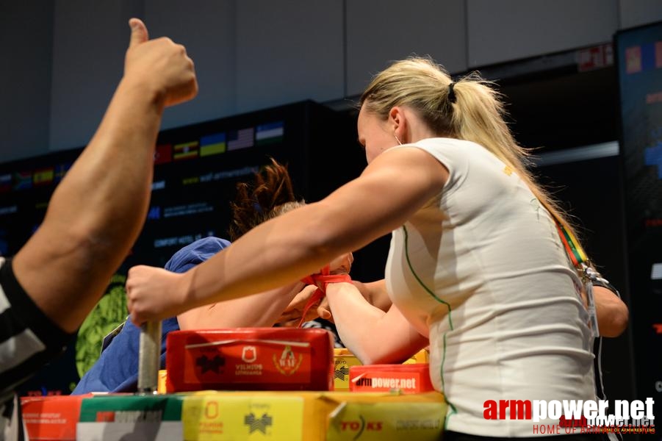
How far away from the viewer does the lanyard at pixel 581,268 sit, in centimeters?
Approx. 182.9 cm
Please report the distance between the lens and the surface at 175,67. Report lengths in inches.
Approx. 60.8 in
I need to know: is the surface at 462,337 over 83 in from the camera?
No
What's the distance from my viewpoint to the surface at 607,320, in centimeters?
Approx. 203.5 cm
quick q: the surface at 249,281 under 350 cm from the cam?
Yes
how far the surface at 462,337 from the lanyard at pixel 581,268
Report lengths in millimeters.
Approx. 289 mm
